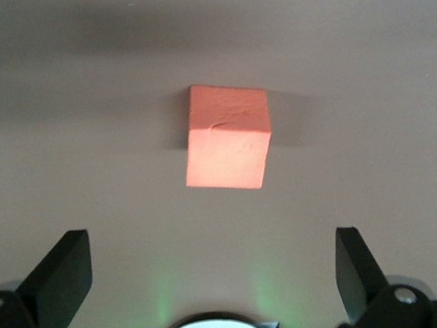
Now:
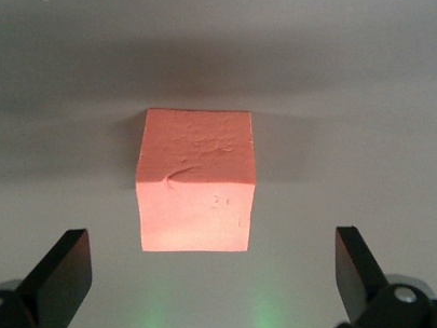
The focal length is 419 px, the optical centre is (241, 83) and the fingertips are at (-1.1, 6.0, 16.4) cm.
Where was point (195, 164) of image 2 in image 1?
[229, 120]
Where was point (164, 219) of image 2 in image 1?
[205, 159]
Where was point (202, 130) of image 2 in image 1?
[231, 99]
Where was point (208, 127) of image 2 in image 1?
[235, 98]
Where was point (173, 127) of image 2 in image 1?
[211, 97]
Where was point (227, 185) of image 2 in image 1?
[251, 133]
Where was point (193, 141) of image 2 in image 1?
[226, 106]
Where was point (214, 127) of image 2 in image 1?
[239, 98]
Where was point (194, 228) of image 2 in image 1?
[225, 167]
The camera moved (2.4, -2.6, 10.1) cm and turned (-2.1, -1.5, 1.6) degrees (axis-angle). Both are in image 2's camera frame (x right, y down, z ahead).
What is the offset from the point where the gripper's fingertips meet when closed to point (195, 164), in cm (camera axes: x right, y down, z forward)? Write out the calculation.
Same point in image 1: (229, 120)
Lens distortion: small
Corrected for the turn = (229, 120) rotated by (2.1, 1.5, -1.6) degrees = (241, 105)
Disparity in y = 105 − 164 = -59 px
Pixels from centre = 105 − 83 = 22 px
Depth = (focal length × move down − pixels from centre × move ahead) ÷ disparity = (419 × (-2.6) − 22 × 10.1) ÷ (-59) = (-1089.4 − 222.2) ÷ (-59) = -1311.6 ÷ (-59) = 22.2 cm
Right of the camera = (x − centre x) × depth ÷ focal length = (195 − 241) × 22.2 ÷ 419 = -2.4 cm
Down from the camera = (y − centre y) × depth ÷ focal length = (164 − 83) × 22.2 ÷ 419 = 4.3 cm
From the fingertips = (right, down, depth) − fingertips = (-2.4, 4.3, 22.2) − (-1.1, 6.0, 16.4) = (-1.3, -1.7, 5.8) cm
Between the fingers? no
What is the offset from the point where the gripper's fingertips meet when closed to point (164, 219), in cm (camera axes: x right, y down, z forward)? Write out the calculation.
Same point in image 1: (205, 159)
Lens distortion: small
Corrected for the turn = (205, 159) rotated by (2.1, 1.5, -1.6) degrees = (218, 144)
Disparity in y = 144 − 219 = -75 px
Pixels from centre = 144 − 83 = 61 px
Depth = (focal length × move down − pixels from centre × move ahead) ÷ disparity = (419 × (-2.6) − 61 × 10.1) ÷ (-75) = (-1089.4 − 616.1) ÷ (-75) = -1705.5 ÷ (-75) = 22.7 cm
Right of the camera = (x − centre x) × depth ÷ focal length = (164 − 241) × 22.7 ÷ 419 = -4.2 cm
Down from the camera = (y − centre y) × depth ÷ focal length = (219 − 83) × 22.7 ÷ 419 = 7.4 cm
From the fingertips = (right, down, depth) − fingertips = (-4.2, 7.4, 22.7) − (-1.1, 6.0, 16.4) = (-3.1, 1.4, 6.3) cm
Between the fingers? no
